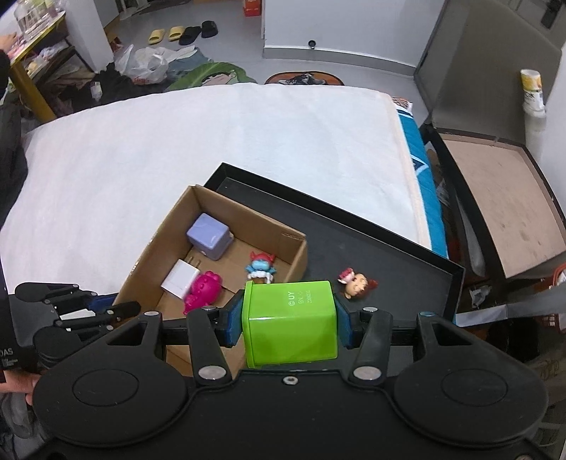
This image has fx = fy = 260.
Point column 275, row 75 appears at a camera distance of 121.1 cm.
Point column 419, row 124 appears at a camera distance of 116.1 cm.
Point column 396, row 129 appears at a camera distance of 46.8 cm.
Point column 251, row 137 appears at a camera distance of 45.6 cm.
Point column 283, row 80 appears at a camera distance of 115.6 cm.
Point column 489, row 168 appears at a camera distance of 49.6 cm.
